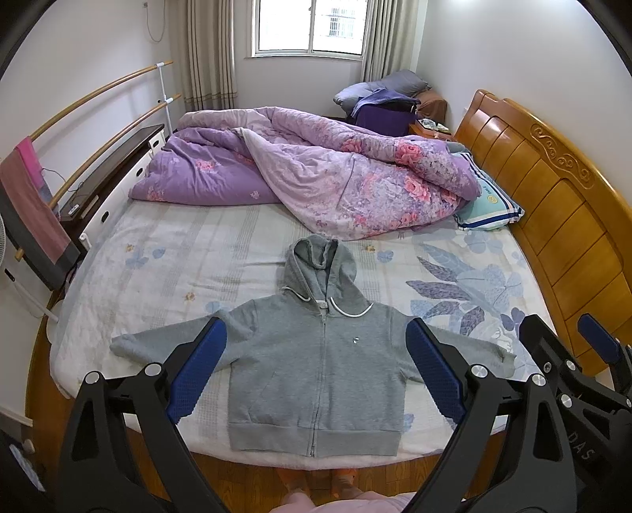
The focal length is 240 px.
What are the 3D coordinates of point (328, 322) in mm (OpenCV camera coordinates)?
(35, 183, 636)

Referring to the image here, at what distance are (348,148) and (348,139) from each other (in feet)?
0.157

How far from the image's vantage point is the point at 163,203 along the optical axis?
0.929 meters

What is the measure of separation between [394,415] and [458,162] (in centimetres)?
91.5

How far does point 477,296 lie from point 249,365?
2.531 ft

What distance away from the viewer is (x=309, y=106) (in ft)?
8.883

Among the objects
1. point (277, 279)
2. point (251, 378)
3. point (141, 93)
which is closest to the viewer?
point (251, 378)

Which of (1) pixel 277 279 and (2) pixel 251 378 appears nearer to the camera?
(2) pixel 251 378

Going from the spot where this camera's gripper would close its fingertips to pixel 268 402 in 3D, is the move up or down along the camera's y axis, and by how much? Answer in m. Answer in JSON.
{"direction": "down", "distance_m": 0.309}

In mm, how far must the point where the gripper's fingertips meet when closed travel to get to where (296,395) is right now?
472

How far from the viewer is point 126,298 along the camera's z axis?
0.619 metres

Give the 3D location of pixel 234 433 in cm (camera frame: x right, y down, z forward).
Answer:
(-18.9, 41.3, 42.2)

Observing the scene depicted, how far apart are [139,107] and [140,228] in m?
1.988

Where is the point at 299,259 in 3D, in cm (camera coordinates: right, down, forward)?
(-5.0, 1.5, 74.8)

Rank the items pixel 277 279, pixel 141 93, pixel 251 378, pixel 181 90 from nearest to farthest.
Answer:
pixel 251 378 → pixel 277 279 → pixel 141 93 → pixel 181 90

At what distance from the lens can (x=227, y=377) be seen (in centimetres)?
51.2

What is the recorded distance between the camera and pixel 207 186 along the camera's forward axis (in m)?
0.908

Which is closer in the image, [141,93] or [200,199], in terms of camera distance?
[200,199]

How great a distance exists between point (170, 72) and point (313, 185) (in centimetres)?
296.6

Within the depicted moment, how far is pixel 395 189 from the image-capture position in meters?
0.845

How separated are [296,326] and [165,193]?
2.689ft

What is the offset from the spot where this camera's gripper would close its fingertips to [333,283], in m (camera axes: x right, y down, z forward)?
(0.053, 0.051, 0.574)

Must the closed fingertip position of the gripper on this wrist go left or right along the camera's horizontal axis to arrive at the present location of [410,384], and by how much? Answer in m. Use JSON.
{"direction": "right", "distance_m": 0.252}

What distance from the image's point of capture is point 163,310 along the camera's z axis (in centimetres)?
61.9

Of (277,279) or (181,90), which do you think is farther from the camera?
(181,90)

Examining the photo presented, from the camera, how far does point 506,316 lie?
652mm

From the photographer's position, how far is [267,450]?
40.9 centimetres
